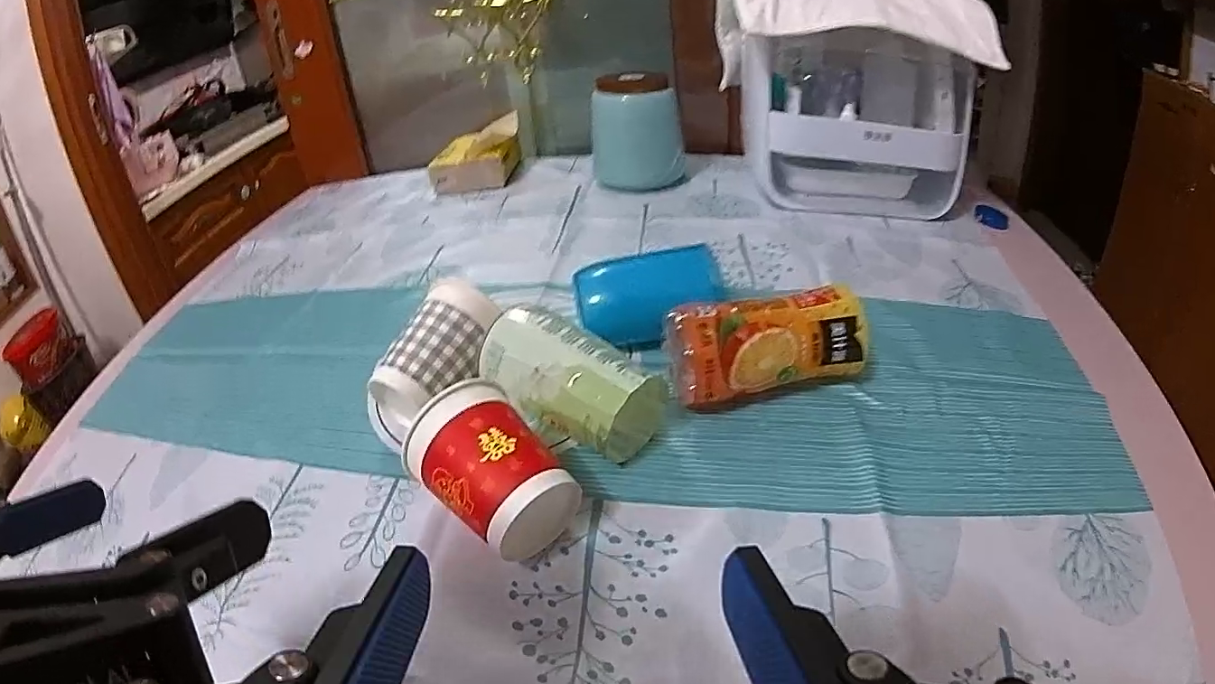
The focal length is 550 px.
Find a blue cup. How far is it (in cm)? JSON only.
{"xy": [626, 295], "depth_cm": 36.8}
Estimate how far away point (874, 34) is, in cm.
38.8
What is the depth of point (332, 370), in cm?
42.9
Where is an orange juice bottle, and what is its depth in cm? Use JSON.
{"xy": [726, 352], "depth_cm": 31.0}
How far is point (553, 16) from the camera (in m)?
0.645
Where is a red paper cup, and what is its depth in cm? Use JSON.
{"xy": [471, 450], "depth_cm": 26.4}
